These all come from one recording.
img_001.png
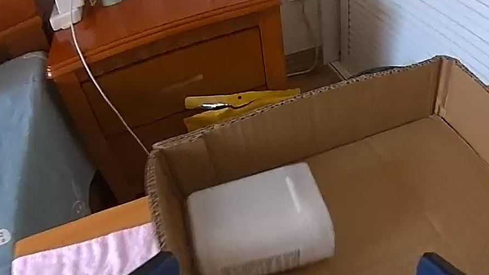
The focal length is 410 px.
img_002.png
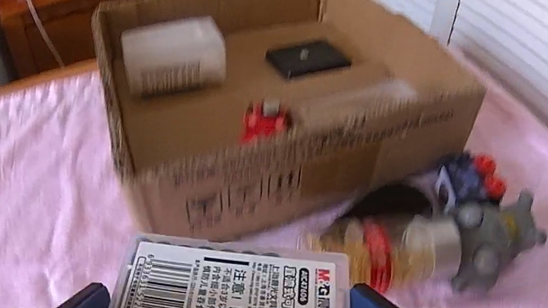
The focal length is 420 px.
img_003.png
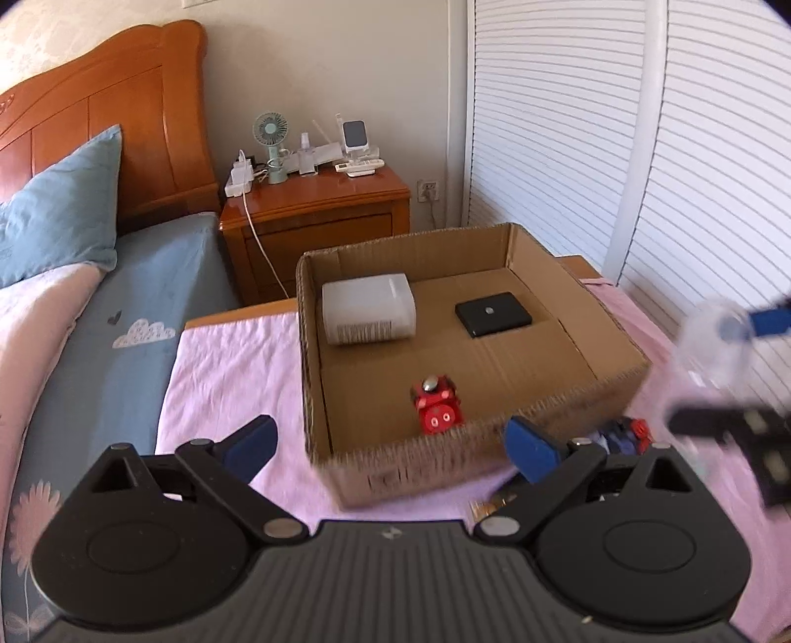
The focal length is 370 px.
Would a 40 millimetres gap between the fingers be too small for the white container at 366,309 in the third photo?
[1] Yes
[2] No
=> 1
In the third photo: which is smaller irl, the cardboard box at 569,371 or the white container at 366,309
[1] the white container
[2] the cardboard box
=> 1
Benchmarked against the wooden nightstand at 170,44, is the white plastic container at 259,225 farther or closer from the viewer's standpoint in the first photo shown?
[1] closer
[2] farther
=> 1
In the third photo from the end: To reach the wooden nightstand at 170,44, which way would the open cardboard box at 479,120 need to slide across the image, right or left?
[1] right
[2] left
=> 2
